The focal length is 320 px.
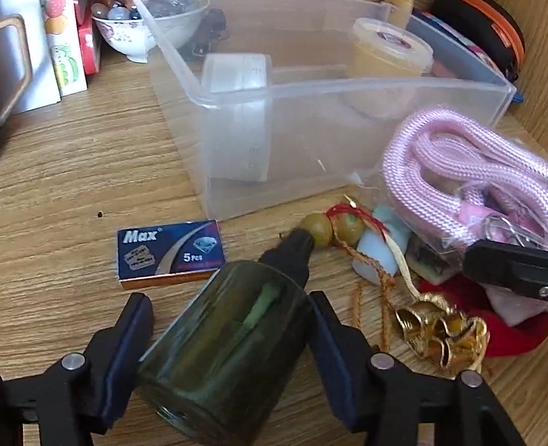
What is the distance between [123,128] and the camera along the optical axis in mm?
187

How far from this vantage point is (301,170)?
0.498 feet

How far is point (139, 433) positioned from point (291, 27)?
0.972ft

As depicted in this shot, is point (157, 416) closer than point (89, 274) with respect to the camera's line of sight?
Yes

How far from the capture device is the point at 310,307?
4.13 inches

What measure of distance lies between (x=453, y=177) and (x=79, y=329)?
174 mm

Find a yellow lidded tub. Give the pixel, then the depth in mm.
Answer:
(387, 53), 186 mm

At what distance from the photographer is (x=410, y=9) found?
0.323 meters

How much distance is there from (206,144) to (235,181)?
0.089ft

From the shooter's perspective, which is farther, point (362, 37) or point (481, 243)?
point (362, 37)

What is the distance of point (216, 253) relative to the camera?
0.137 metres

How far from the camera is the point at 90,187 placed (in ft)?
0.502

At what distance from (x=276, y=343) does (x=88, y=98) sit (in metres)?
0.227

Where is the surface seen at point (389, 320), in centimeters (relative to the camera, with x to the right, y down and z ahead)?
(5.5, 4.5, 13.8)

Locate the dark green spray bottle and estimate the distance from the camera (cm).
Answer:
(229, 350), 7.6 cm

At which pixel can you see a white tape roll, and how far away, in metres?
(237,115), 0.105 metres

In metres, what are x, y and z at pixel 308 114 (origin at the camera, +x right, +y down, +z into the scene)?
(0.014, -0.042, 0.120)

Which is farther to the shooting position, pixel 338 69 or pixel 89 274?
pixel 338 69

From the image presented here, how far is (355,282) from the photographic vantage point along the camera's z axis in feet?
0.485

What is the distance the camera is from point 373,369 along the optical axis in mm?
75
